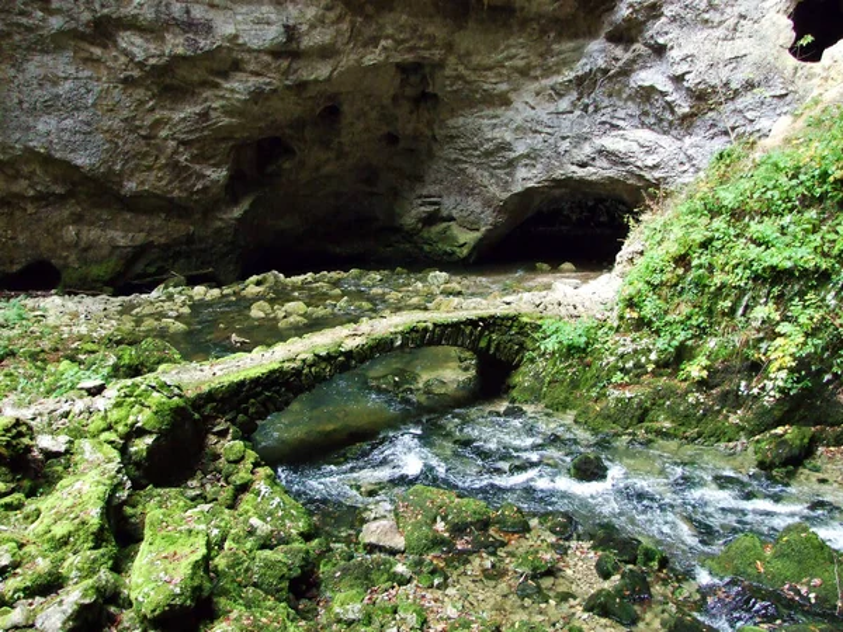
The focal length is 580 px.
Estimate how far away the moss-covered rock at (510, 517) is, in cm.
480.9
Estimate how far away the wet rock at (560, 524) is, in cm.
478.1
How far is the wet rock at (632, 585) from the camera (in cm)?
389.3
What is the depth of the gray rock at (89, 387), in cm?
530.9
